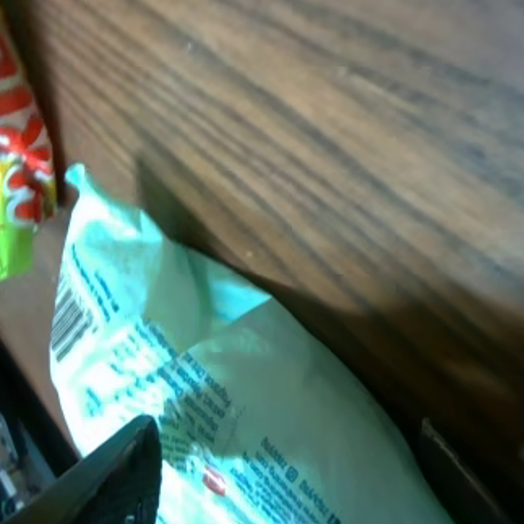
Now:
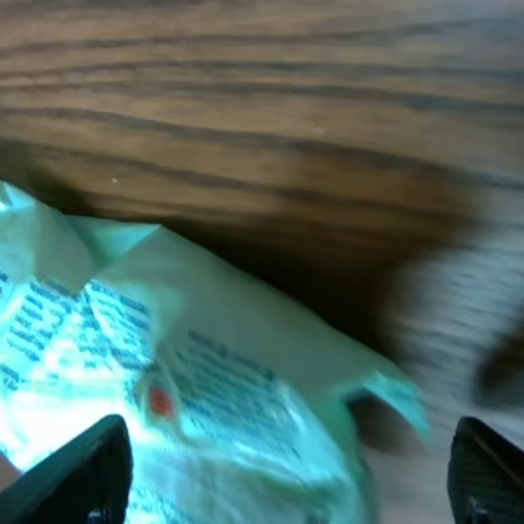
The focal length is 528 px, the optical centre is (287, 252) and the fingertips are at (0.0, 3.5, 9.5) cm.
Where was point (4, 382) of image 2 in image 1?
[87, 405]
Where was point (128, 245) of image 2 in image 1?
[235, 312]
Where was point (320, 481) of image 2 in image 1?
out of view
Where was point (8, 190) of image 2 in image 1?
[143, 220]
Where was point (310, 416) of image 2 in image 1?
out of view
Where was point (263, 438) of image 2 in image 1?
out of view
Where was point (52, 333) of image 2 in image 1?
[140, 378]
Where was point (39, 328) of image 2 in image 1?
[131, 368]
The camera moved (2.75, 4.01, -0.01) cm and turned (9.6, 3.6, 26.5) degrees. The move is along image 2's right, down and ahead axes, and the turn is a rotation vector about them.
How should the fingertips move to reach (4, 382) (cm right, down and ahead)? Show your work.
In image 1: (87, 405)
Lens distortion: small
Without the rotation = (87, 405) rotated by (-9.6, -3.6, -26.5) degrees = (152, 600)
Shift in y = 600 − 382 = 218 px
Pixels from centre = 600 − 252 = 348 px
Depth = (focal length × move down − pixels from centre × move ahead) ÷ shift = (528 × 4.01 − 348 × (-0.01)) ÷ 218 = (2117.28 − (-3.48)) ÷ 218 = 2120.76 ÷ 218 = 9.7 cm
Right of the camera = (x − centre x) × depth ÷ focal length = (4 − 287) × 9.7 ÷ 528 = -5.2 cm
Down from the camera = (y − centre y) × depth ÷ focal length = (382 − 252) × 9.7 ÷ 528 = 2.4 cm
Offset = (right, down, depth) − fingertips = (-5.2, 2.4, 9.7) − (0.0, 3.5, 9.5) = (-5.2, -1.1, 0.2) cm
Between the fingers? no
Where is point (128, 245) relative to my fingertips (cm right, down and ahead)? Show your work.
In image 1: (235, 312)
Lens distortion: small
Without the rotation = (235, 312) rotated by (-9.6, -3.6, -26.5) degrees = (254, 427)
Shift in y = 427 − 245 = 182 px
Pixels from centre = 427 − 252 = 175 px
Depth = (focal length × move down − pixels from centre × move ahead) ÷ shift = (528 × 4.01 − 175 × (-0.01)) ÷ 182 = (2117.28 − (-1.75)) ÷ 182 = 2119.03 ÷ 182 = 11.6 cm
Right of the camera = (x − centre x) × depth ÷ focal length = (128 − 287) × 11.6 ÷ 528 = -3.5 cm
Down from the camera = (y − centre y) × depth ÷ focal length = (245 − 252) × 11.6 ÷ 528 = -0.2 cm
Offset = (right, down, depth) − fingertips = (-3.5, -0.2, 11.6) − (0.0, 3.5, 9.5) = (-3.5, -3.7, 2.1) cm
Between the fingers? no
